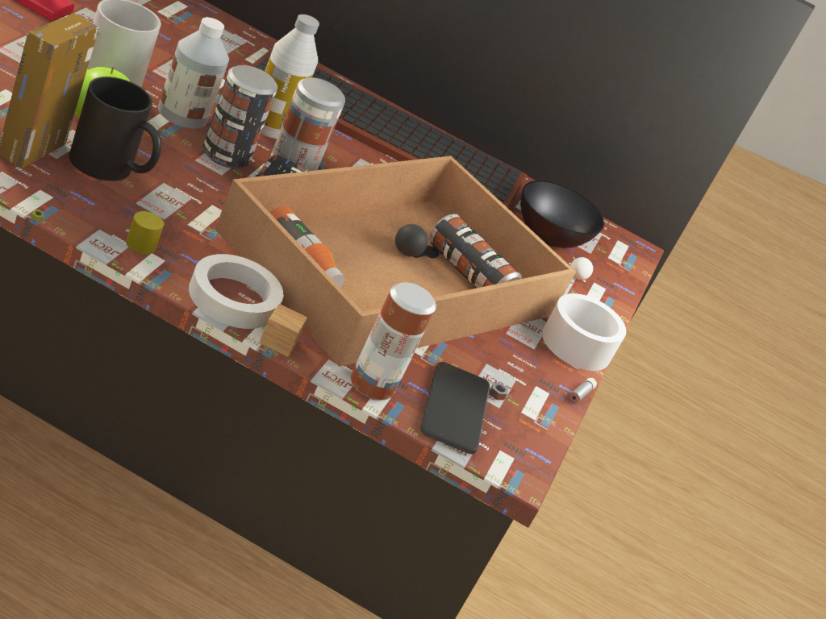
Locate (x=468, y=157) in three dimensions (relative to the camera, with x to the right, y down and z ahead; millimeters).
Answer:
(82, -226, 2116)

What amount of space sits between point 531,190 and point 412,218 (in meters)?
0.21

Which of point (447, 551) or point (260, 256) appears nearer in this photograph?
point (260, 256)

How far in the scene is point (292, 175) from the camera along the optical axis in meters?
1.76

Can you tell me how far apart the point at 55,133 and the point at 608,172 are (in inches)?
32.91

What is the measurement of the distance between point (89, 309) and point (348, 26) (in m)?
0.77

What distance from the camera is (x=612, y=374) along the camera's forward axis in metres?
3.66

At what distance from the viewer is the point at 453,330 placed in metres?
1.74

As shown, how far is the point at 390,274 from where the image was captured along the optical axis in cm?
180.6

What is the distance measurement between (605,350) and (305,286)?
0.41 metres

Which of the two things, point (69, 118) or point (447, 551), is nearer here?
point (69, 118)

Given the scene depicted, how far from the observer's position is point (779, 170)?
204.19 inches

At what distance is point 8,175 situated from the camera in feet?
5.48

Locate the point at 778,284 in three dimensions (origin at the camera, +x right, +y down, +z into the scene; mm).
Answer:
(1137, -79, 4439)

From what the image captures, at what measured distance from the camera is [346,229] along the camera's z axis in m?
1.85

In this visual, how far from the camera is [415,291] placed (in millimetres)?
1547

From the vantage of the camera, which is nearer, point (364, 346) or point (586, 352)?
point (364, 346)

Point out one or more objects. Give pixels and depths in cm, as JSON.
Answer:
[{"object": "ball", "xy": [411, 240], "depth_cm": 182.8}, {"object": "bottle", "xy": [194, 76], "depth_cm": 186.5}]
